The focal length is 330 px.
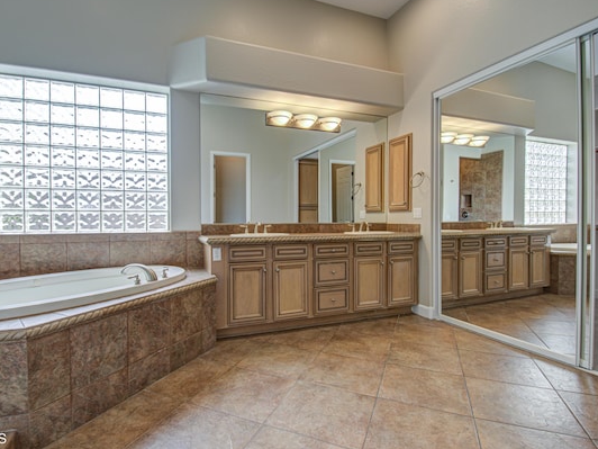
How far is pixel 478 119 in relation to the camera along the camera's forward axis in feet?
10.1

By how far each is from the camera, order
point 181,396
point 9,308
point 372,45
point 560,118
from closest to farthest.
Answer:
1. point 9,308
2. point 181,396
3. point 560,118
4. point 372,45

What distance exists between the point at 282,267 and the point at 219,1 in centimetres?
263

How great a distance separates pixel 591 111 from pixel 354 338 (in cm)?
232

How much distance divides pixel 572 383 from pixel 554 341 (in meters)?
0.43

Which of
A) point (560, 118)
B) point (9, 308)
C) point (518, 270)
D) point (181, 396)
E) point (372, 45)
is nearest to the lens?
point (9, 308)

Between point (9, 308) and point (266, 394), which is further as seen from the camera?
point (266, 394)

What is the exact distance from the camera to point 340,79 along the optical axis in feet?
11.2

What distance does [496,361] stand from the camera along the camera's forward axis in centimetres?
244

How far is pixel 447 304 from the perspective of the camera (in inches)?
134

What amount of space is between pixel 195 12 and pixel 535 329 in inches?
158

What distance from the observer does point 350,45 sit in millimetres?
3794

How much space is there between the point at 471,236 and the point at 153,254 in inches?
119

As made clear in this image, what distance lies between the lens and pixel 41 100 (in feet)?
9.07

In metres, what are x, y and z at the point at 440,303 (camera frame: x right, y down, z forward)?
(1.42, 0.80, 3.43)

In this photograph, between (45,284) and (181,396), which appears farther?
(45,284)

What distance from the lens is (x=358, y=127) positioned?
396 cm

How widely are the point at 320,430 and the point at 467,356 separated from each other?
1443 millimetres

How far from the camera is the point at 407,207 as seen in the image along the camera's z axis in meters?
3.65

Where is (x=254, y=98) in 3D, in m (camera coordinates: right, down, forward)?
(-0.45, -1.27, 3.31)

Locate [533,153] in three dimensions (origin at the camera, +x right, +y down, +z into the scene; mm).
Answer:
(1795, -546, 2616)

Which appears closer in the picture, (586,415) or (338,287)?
(586,415)

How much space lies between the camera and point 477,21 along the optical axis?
2.92m
